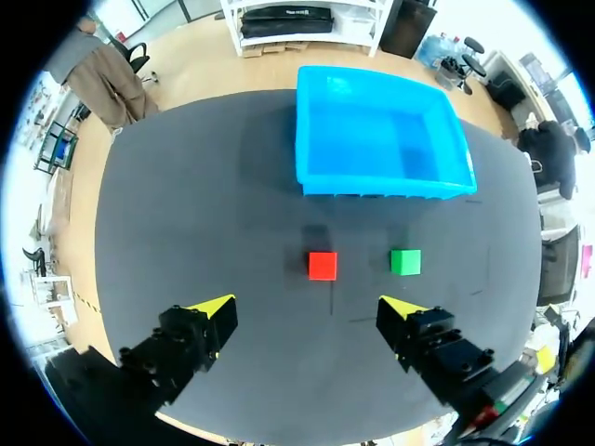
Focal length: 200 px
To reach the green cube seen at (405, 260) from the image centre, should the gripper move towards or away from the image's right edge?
towards
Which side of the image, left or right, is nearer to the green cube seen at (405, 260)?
right
